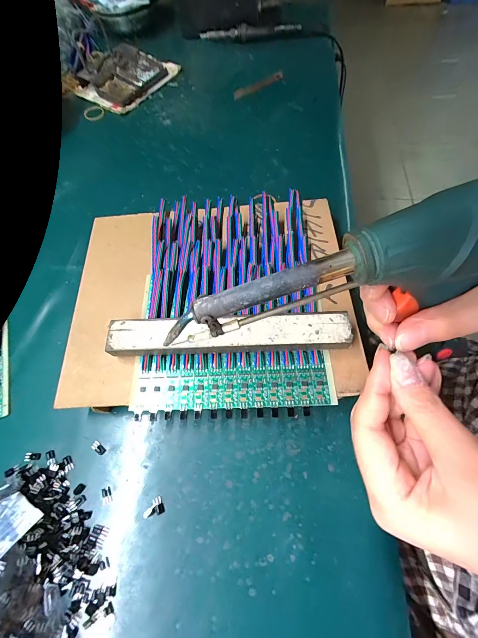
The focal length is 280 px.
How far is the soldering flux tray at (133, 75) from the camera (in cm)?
47.2
